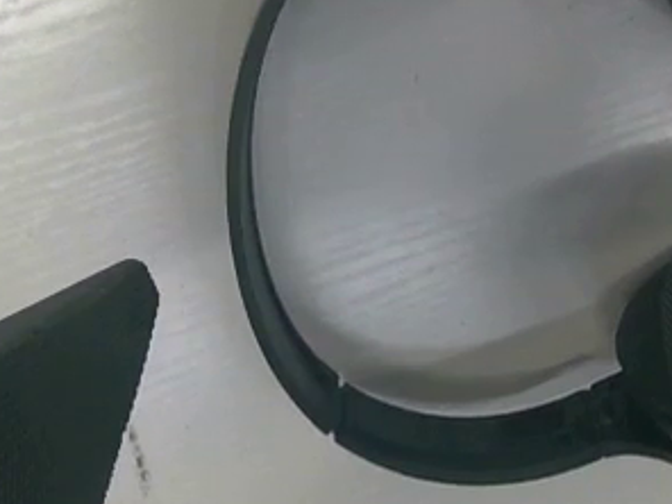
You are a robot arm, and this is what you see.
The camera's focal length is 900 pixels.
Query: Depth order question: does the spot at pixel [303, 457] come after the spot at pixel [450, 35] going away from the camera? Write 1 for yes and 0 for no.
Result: 1
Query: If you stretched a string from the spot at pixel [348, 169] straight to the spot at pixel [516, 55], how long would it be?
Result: Approximately 52 millimetres
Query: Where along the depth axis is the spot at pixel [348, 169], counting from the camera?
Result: Approximately 233 millimetres
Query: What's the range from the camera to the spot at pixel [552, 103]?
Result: Approximately 229 millimetres
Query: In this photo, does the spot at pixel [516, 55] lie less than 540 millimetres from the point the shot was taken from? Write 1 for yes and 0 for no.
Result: 1
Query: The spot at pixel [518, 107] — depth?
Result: Approximately 229 millimetres
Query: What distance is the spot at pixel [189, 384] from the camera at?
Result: Approximately 257 millimetres
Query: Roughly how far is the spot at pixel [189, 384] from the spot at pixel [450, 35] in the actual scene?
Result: Approximately 120 millimetres
